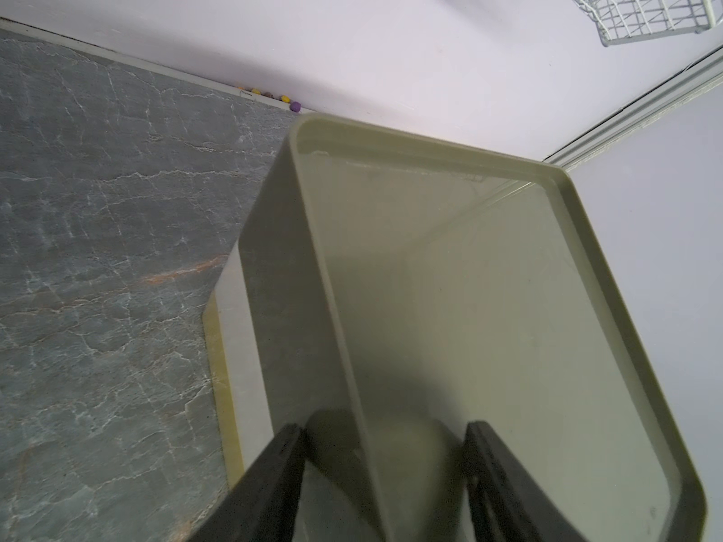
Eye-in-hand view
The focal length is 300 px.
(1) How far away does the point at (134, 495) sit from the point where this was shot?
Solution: The depth is 20.6 centimetres.
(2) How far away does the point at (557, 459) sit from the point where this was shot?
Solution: The depth is 11.7 centimetres.
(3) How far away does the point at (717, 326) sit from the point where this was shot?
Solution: The depth is 48.7 centimetres.
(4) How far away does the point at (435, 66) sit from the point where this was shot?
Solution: The depth is 39.3 centimetres.
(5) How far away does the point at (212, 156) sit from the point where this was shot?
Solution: The depth is 30.2 centimetres.
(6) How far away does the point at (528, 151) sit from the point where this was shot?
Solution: The depth is 66.0 centimetres.
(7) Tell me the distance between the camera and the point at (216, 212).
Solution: Estimated at 28.8 centimetres.
